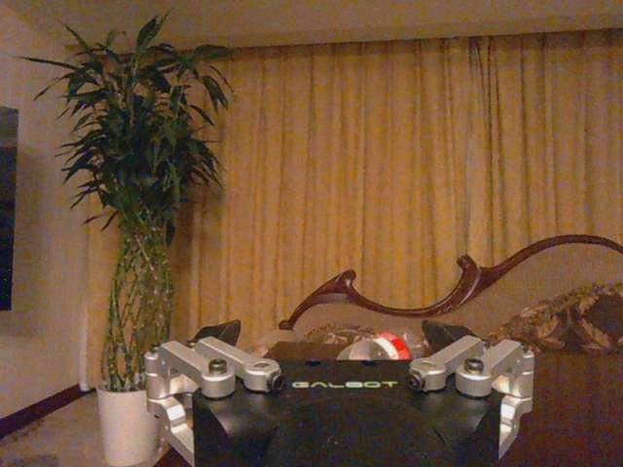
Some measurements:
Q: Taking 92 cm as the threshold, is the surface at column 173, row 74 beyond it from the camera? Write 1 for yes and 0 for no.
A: 1
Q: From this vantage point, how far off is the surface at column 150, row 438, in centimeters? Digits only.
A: 178.3
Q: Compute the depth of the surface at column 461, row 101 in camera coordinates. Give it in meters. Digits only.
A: 2.349
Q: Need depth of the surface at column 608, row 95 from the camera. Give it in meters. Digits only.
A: 2.268
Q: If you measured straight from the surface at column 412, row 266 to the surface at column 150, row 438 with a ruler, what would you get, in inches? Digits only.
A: 66.0
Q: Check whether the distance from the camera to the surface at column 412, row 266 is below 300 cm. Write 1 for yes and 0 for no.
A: 1
